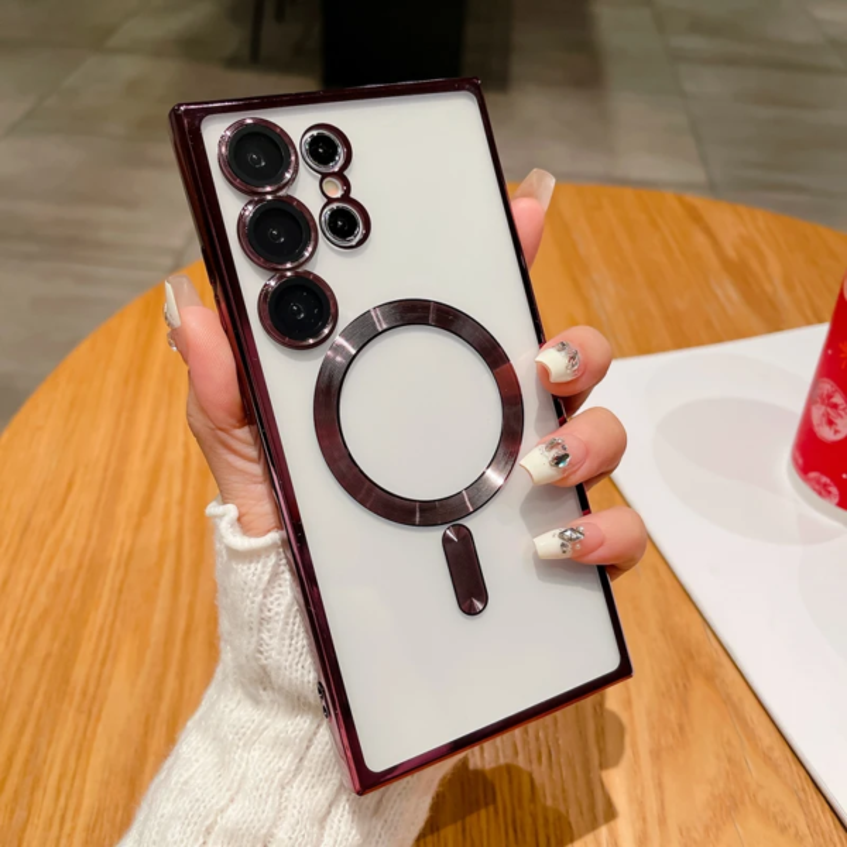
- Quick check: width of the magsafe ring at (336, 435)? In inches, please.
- 2.2 in
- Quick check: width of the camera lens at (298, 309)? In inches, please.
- 0.8 in
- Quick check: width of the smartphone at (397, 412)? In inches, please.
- 2.7 in
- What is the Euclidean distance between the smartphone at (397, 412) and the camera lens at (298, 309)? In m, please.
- roughly 0.035 m
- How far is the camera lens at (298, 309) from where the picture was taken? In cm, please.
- It's about 27.3 cm away.
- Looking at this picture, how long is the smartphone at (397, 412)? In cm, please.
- Around 16.4 cm long.
